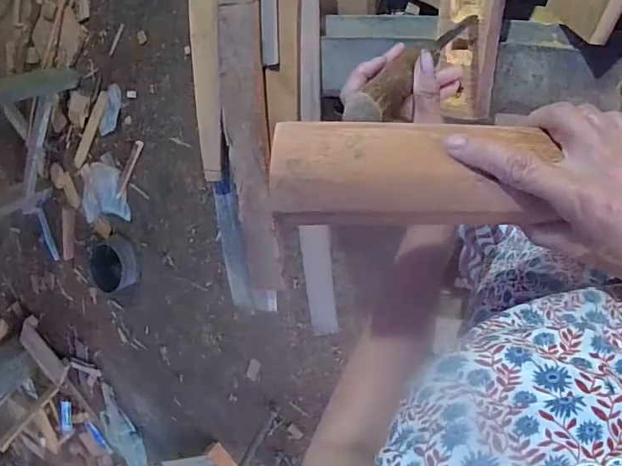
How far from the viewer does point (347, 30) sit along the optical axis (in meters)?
0.555

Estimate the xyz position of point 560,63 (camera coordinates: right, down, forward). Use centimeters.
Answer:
(24.6, -17.4, 46.2)

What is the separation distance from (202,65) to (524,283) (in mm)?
463

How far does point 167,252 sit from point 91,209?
41.8 centimetres

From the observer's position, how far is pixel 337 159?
0.272 metres

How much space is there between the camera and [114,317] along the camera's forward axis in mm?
2068

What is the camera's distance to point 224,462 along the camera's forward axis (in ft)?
6.415

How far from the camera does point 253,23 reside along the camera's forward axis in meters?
0.582

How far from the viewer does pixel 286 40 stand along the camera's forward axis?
0.572m

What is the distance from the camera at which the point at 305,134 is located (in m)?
0.281

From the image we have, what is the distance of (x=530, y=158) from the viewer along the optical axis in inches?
9.60

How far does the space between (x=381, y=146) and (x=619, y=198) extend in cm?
12.8

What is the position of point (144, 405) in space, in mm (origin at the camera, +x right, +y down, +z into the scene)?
(-797, 759, 2191)

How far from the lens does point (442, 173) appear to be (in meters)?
0.265

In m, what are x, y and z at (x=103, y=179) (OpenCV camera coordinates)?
(-0.799, -0.184, 1.845)
